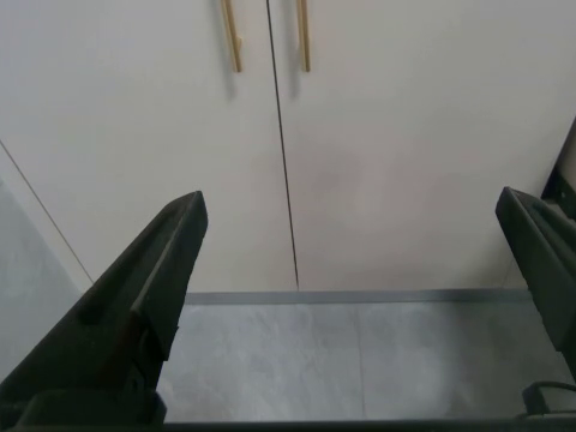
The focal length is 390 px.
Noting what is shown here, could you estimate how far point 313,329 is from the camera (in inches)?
32.41

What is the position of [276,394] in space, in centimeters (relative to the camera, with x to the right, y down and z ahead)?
(-2.1, 33.0, 73.2)

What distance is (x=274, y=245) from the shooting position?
0.68 m

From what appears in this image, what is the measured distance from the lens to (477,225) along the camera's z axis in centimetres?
62.0

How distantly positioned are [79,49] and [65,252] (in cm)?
37.5

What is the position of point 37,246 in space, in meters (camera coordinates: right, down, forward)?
(-0.407, 0.050, 0.681)

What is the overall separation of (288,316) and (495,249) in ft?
1.43

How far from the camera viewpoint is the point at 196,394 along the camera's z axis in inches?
29.34

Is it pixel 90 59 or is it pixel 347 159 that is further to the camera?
pixel 347 159

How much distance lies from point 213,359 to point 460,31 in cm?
70.1

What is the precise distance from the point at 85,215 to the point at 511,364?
0.80 meters

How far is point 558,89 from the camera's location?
46.3cm

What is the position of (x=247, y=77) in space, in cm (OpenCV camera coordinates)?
(-4.8, -16.6, 48.2)

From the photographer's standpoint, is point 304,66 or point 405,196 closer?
point 304,66

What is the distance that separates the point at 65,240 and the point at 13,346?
0.567ft

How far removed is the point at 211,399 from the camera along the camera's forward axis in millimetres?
735

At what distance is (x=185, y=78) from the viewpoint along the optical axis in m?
0.49

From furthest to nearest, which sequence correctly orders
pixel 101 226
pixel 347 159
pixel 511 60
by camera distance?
pixel 101 226 > pixel 347 159 > pixel 511 60

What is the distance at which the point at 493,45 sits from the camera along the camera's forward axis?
435 mm

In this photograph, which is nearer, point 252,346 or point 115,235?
point 115,235

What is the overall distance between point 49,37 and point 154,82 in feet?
0.37

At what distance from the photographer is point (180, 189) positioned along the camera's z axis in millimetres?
602

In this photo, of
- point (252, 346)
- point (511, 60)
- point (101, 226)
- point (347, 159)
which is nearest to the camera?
point (511, 60)
